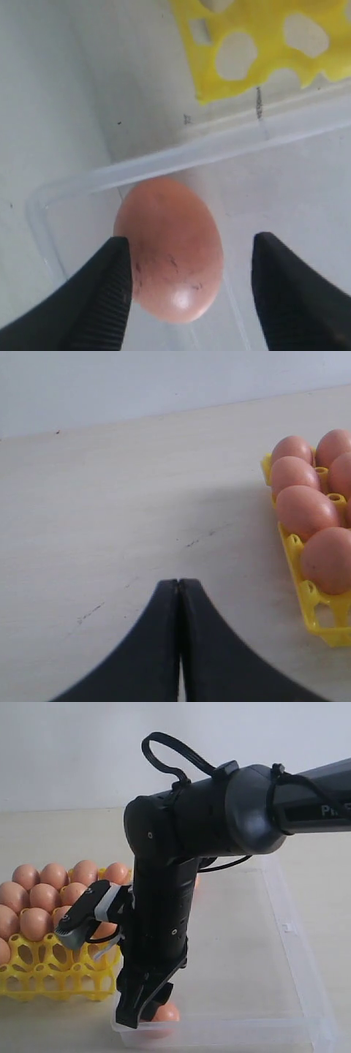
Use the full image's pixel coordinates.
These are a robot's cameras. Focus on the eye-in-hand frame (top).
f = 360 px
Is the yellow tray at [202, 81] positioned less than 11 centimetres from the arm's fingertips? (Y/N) Y.
